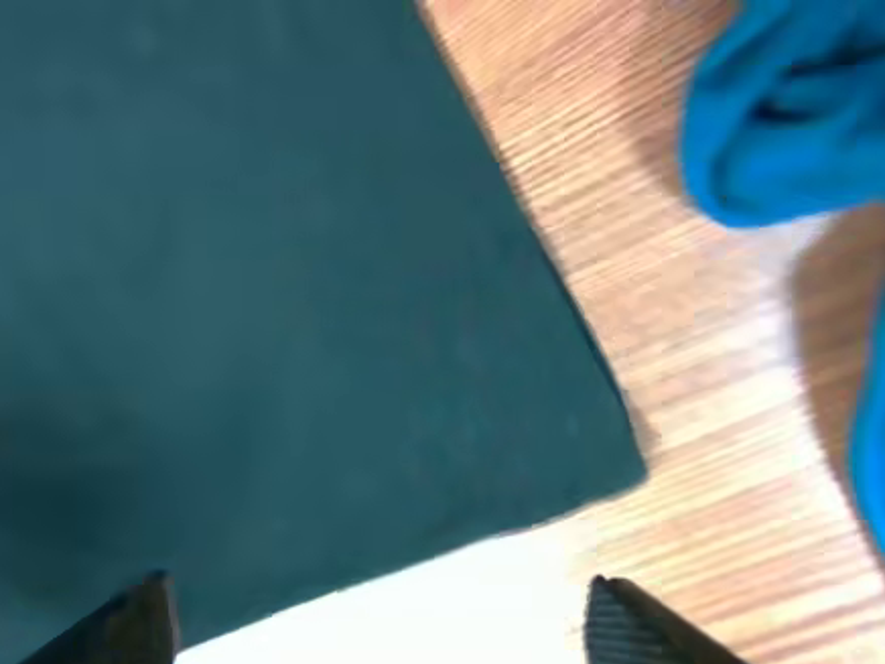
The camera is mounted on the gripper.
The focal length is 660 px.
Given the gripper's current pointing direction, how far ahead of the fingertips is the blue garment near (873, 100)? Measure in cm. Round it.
15 cm.
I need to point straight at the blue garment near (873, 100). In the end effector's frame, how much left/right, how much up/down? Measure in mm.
Right: 150 mm, then up: 61 mm.
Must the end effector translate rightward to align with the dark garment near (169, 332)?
No.
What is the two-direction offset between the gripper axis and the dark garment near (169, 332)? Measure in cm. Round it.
Left: 11 cm, then down: 4 cm.
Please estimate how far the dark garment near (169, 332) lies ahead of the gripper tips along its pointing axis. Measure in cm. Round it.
22 cm.
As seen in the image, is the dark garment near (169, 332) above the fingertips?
Yes.
